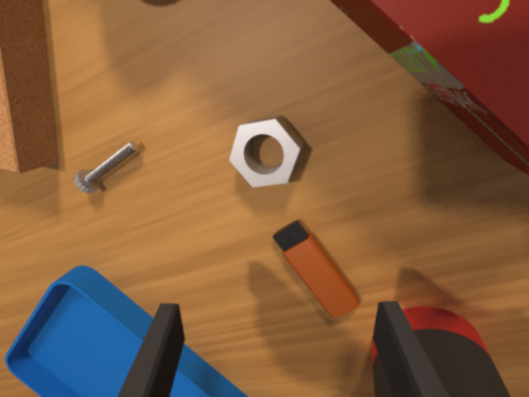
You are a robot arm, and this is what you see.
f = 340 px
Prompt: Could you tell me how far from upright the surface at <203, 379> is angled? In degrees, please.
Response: 0 degrees.

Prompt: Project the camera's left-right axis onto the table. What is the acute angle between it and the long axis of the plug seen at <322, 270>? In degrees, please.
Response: 52 degrees.

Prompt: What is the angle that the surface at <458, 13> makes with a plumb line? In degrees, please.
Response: 90 degrees.

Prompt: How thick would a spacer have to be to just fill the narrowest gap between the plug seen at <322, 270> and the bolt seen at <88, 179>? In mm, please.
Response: 74 mm.

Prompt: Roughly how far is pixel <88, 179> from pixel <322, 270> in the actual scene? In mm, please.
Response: 120 mm.

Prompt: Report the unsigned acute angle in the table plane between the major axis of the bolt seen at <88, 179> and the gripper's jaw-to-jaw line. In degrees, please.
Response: 32 degrees.

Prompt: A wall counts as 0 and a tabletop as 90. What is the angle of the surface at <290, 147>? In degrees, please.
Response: 89 degrees.

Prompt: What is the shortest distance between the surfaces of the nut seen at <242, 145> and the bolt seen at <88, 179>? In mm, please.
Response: 47 mm.

